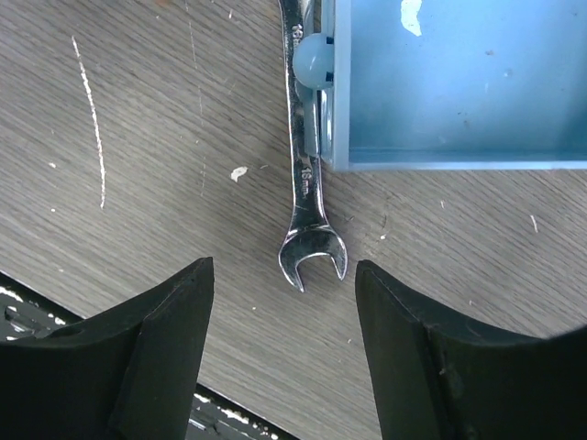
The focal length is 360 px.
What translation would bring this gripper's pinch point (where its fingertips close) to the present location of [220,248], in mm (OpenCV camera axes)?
(-33, -5, 37)

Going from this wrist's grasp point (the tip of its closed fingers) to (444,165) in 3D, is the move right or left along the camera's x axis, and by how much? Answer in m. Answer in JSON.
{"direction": "right", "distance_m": 0.048}

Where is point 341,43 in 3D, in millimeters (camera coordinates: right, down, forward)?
(14, -47, 93)

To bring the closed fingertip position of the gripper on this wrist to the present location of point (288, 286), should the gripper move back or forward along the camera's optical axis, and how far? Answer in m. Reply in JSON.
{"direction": "forward", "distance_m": 0.042}

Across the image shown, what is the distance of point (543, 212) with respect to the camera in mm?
180

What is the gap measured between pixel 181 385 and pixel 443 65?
0.17 meters

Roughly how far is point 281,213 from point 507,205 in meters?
0.11

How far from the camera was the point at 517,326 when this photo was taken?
0.20 m

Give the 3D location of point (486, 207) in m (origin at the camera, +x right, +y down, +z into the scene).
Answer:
(0.099, -0.008, 0.180)

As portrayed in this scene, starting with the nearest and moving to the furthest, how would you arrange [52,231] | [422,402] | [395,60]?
[422,402]
[395,60]
[52,231]

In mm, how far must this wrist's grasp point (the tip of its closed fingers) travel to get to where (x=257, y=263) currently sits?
42

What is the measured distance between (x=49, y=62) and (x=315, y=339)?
191 millimetres

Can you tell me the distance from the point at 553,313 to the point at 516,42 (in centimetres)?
14.0

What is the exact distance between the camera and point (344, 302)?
193mm

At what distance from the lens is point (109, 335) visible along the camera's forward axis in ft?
0.24

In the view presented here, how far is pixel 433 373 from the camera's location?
7.0 cm

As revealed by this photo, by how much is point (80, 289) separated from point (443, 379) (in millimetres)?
191

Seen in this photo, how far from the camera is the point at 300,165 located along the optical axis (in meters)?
0.17

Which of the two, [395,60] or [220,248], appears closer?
[395,60]

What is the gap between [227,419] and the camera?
8.29 inches

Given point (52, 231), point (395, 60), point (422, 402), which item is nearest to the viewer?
point (422, 402)

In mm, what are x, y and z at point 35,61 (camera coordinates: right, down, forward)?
(-119, -76, 167)

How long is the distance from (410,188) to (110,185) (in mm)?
150

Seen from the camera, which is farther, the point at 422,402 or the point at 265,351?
the point at 265,351

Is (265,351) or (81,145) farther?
(265,351)

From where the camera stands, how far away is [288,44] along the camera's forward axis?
0.535 ft

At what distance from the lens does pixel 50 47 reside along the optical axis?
0.542 feet
